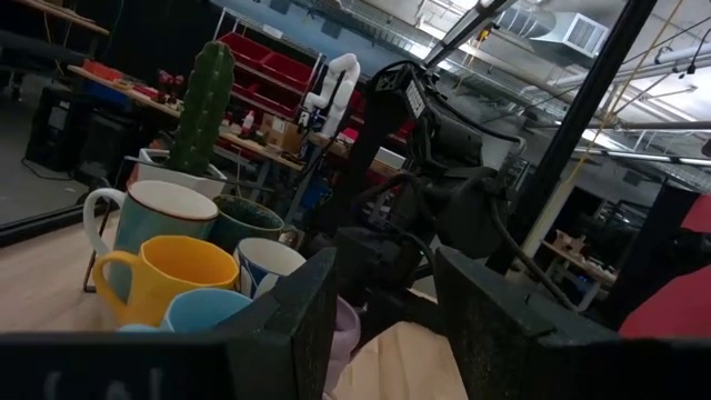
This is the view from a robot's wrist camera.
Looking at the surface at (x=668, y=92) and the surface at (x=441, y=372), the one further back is the surface at (x=668, y=92).
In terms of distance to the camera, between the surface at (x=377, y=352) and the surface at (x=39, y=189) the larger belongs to the surface at (x=39, y=189).
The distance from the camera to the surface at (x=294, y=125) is 3.2 m.
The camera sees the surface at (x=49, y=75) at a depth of 3.5 m.
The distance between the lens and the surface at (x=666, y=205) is 2.6 m.
